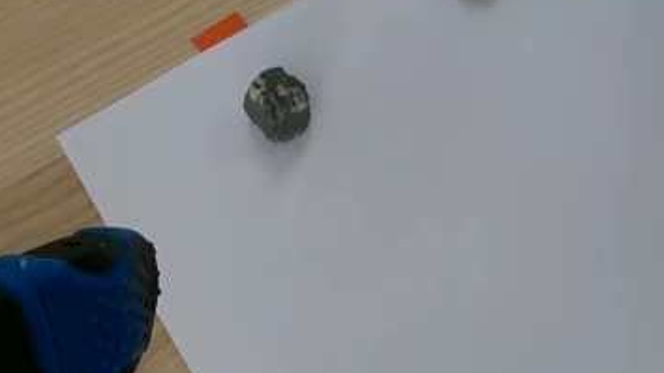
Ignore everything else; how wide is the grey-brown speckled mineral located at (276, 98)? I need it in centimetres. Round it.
2cm

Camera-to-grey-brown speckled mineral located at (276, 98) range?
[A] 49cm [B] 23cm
[B]

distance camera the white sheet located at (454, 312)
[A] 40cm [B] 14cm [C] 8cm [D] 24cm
[D]

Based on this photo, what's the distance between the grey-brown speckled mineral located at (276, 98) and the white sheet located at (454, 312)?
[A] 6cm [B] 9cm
[B]

